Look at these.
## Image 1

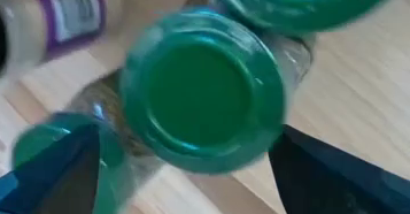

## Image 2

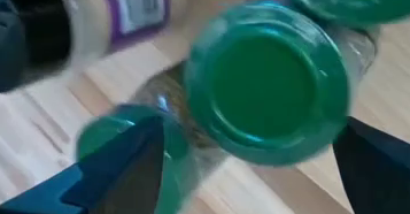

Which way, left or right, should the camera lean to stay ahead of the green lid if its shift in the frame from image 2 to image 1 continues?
left

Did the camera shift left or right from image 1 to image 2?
left

